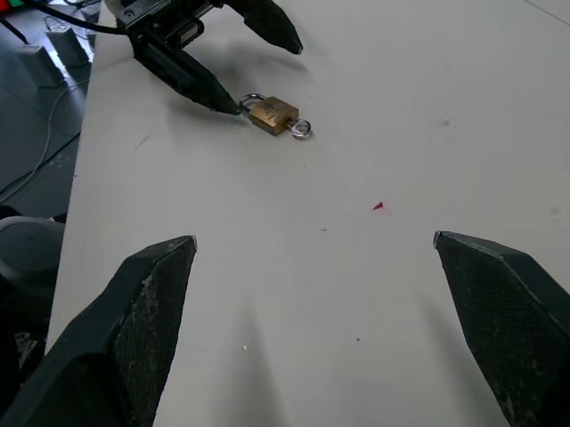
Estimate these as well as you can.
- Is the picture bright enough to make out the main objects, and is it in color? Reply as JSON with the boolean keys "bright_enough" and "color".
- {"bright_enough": true, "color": true}
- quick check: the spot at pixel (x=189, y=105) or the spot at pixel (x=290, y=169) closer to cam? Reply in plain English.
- Looking at the spot at pixel (x=189, y=105) and the spot at pixel (x=290, y=169), what sits nearer the lens is the spot at pixel (x=290, y=169).
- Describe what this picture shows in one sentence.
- A brass padlock lies on a white tabletop near the tips of a black robot gripper, with the dark fingers of another gripper in the foreground.
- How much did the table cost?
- Can't tell from a photo.
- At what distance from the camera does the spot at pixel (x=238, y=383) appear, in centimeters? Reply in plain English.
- The camera sees the spot at pixel (x=238, y=383) at a depth of 13.9 cm.
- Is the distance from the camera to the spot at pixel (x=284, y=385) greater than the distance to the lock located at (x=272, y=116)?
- no
